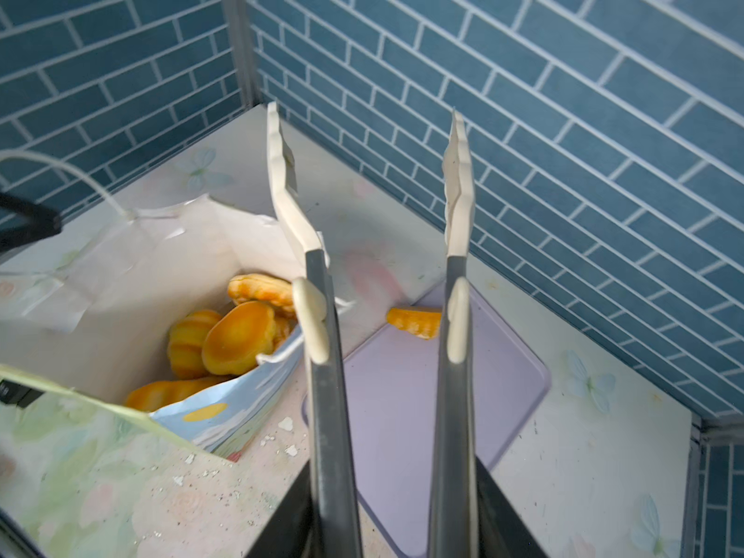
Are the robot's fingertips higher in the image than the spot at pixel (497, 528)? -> Yes
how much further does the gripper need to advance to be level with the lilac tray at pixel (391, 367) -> ~36.4 centimetres
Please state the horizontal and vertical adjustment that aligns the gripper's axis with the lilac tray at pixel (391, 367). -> Right 1.1 centimetres, down 26.1 centimetres
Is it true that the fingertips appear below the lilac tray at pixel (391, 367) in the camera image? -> Yes
